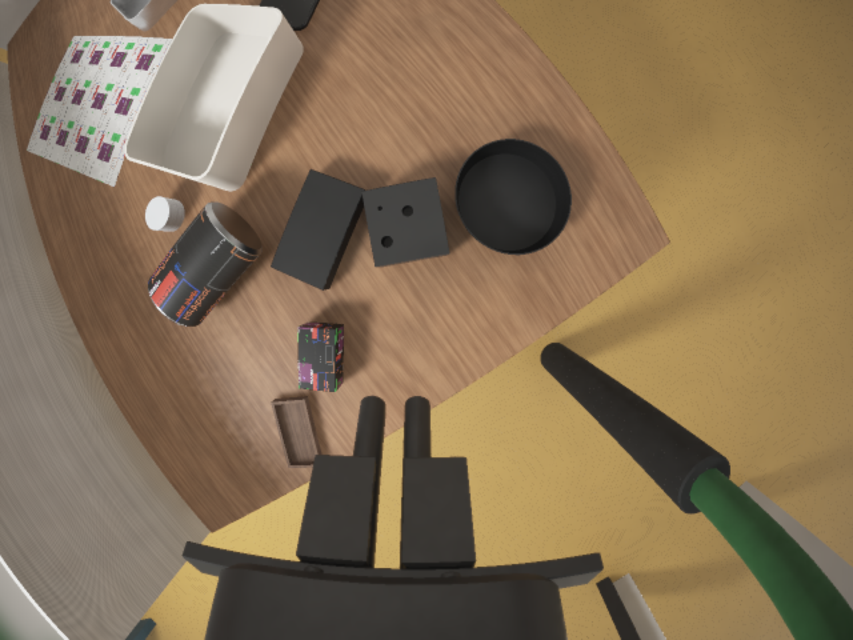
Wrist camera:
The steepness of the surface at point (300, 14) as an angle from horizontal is 1 degree.
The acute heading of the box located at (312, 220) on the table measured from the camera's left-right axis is 66 degrees.
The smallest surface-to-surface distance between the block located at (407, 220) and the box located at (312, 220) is 0.5 cm.
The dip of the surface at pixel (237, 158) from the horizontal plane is 90 degrees.
